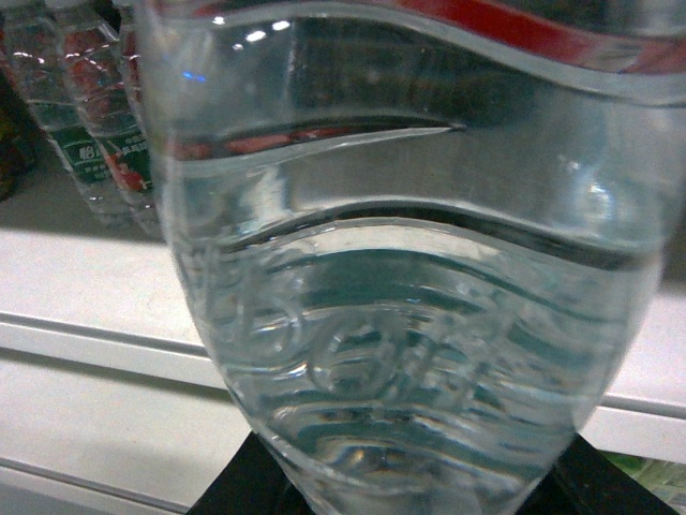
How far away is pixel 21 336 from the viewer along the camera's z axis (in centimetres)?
36.9

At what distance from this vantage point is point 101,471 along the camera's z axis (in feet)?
1.670

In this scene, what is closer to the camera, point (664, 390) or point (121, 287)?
point (664, 390)

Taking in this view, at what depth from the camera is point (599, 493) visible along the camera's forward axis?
2.45 inches

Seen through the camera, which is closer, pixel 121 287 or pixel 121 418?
pixel 121 287

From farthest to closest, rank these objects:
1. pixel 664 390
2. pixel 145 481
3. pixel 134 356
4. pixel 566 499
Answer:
pixel 145 481 > pixel 134 356 > pixel 664 390 > pixel 566 499

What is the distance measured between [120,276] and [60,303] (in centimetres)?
5.3

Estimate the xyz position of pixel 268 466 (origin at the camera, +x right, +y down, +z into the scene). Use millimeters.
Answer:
(-13, 32, 68)

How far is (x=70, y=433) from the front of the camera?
1.793ft

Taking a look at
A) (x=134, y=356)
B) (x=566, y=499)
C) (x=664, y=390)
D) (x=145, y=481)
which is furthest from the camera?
(x=145, y=481)

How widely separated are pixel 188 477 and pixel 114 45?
448mm

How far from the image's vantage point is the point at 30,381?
23.98 inches

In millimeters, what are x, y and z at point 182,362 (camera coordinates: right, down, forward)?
(-129, 74, 328)

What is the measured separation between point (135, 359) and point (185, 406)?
244 millimetres

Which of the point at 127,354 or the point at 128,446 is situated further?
the point at 128,446

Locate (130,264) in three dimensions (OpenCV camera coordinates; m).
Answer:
(-0.212, -0.002, 0.409)

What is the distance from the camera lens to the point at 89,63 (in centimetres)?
32.0

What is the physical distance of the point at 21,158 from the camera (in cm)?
54.7

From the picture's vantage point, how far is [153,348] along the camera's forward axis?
333mm

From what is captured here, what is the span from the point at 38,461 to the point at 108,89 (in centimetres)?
46.9

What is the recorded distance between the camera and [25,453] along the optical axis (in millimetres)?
534

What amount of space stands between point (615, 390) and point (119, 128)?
407 mm

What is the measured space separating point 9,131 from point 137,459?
17.12 inches
